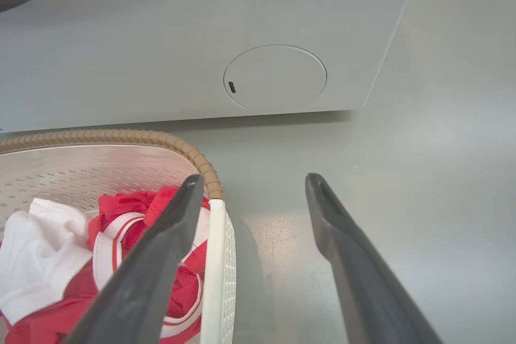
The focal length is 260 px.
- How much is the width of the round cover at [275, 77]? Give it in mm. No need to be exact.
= 108
